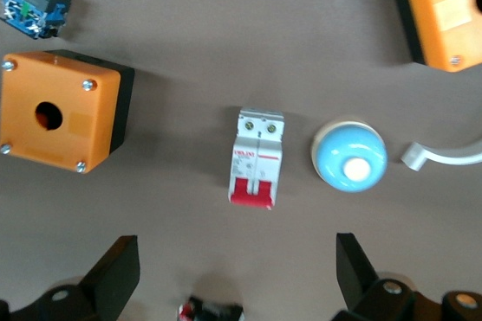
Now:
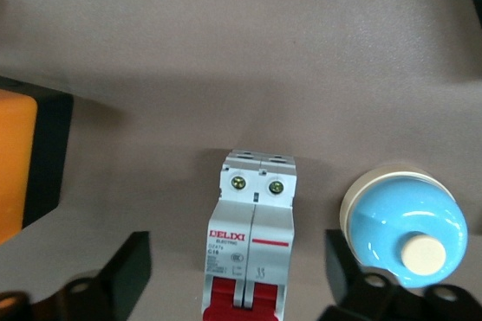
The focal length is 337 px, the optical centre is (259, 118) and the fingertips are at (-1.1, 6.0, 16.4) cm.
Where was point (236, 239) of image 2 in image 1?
[249, 155]
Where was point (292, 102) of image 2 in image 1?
[282, 76]
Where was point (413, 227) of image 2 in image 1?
[353, 154]
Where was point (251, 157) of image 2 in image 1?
[256, 110]
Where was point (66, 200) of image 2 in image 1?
[128, 139]
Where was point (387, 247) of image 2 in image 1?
[337, 165]
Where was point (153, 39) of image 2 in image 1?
[190, 32]
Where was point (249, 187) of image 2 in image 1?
[255, 128]
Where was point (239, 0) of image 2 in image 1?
[249, 8]
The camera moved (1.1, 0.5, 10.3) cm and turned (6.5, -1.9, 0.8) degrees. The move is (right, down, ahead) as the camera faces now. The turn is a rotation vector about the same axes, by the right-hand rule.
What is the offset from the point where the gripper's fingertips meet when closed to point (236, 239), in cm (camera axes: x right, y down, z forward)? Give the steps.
In image 1: (249, 155)
Lens distortion: small
With the camera's turn undone = (249, 155) rotated by (-6.5, 1.9, -0.8) degrees = (261, 194)
Parallax in y = 194 - 239 = -45 px
Pixels from centre = 194 - 118 = 76 px
Depth = (focal length * move down - pixels from centre * move ahead) / parallax = (337 * 0.5 - 76 * 10.3) / (-45) = (168.5 - 782.8) / (-45) = -614.3 / (-45) = 13.7 cm
Right of the camera = (x - centre x) * depth / focal length = (236 - 259) * 13.7 / 337 = -0.9 cm
Down from the camera = (y - centre y) * depth / focal length = (239 - 118) * 13.7 / 337 = 4.9 cm
Offset = (right, down, depth) - fingertips = (-0.9, 4.9, 13.7) - (-1.1, 6.0, 16.4) = (0.2, -1.1, -2.7) cm
Would closing now pinch that exact spot? maybe
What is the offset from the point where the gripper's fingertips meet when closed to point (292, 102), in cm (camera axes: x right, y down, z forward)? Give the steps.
In image 1: (282, 76)
Lens distortion: small, but the parallax is too slight for a reliable depth
Depth by eye ~ 19.1 cm
Right of the camera = (x - centre x) * depth / focal length = (292 - 259) * 19.1 / 337 = 1.9 cm
Down from the camera = (y - centre y) * depth / focal length = (102 - 118) * 19.1 / 337 = -0.9 cm
Offset = (right, down, depth) - fingertips = (1.9, -0.9, 19.1) - (-1.1, 6.0, 16.4) = (3.0, -6.9, 2.7) cm
Would closing now pinch that exact spot? no
